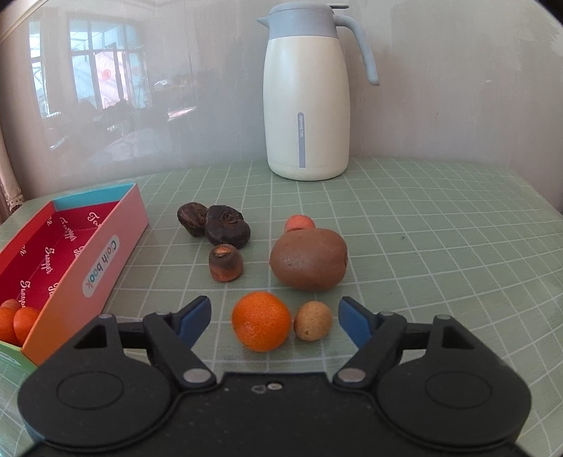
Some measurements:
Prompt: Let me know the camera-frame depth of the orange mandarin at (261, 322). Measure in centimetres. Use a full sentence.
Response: The orange mandarin at (261, 322) sits 14.9cm from the camera.

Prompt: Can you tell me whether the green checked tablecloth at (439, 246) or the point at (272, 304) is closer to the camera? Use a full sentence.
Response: Between the green checked tablecloth at (439, 246) and the point at (272, 304), the one more in the foreground is the point at (272, 304).

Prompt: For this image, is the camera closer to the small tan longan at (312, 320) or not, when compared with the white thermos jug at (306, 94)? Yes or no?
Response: yes

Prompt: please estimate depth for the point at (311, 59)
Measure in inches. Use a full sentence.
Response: The camera is separated from the point at (311, 59) by 10.9in.

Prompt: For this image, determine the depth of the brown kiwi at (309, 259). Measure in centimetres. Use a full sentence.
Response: In camera coordinates, the brown kiwi at (309, 259) has a depth of 18.5cm.

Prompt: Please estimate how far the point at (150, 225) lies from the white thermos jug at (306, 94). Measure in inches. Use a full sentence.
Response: The distance from the point at (150, 225) to the white thermos jug at (306, 94) is 10.3in.

